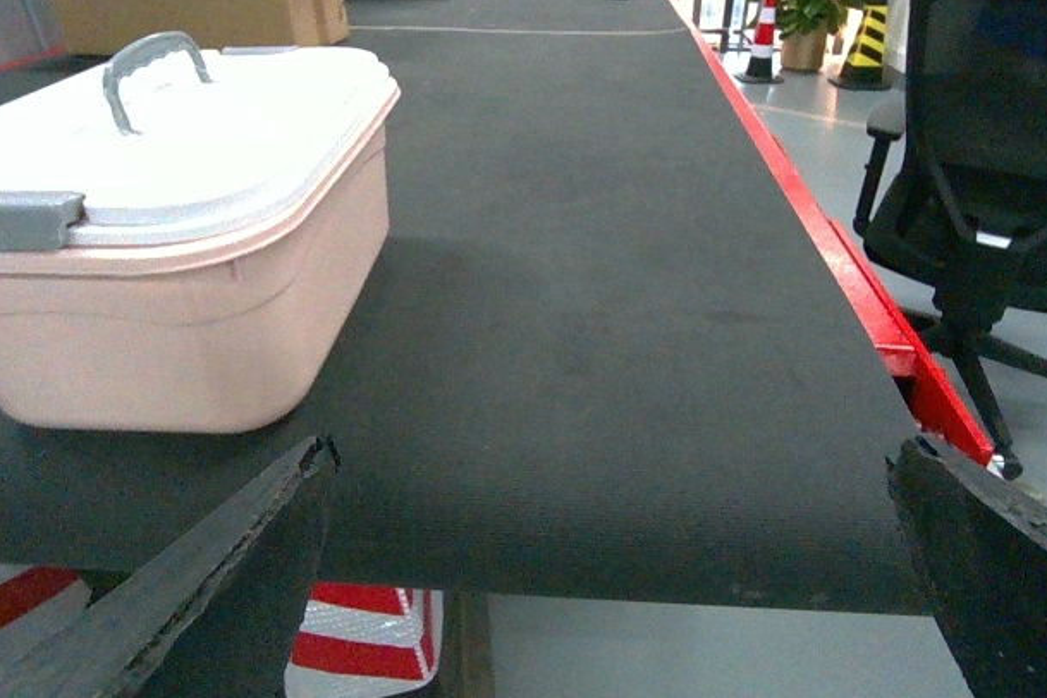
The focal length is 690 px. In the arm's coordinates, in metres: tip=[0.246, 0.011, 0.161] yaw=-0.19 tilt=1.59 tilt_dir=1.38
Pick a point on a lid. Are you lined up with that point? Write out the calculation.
Lid: at (52, 143)
Spot straight below the gripper: below the picture
Offset right in the picture ≈ -0.294 m
Offset up in the picture ≈ 0.309 m
Picture right, in the arm's axes = (cos(yaw), sin(yaw)) = (cos(-0.19), sin(-0.19)) = (0.982, -0.189)
Picture up, in the arm's axes = (-sin(yaw), cos(yaw)) = (0.189, 0.982)
Move = offset right × picture right + offset up × picture up = -0.294 × (0.982, -0.189) + 0.309 × (0.189, 0.982) = (-0.230, 0.359) m
Target = tip + move = (0.246, 0.011) + (-0.230, 0.359) = (0.016, 0.370) m
Distance to move = √((-0.230)² + 0.359²) = 0.426 m
Lined up (within 0.02 m)? 0.426 ≥ 0.02, so no
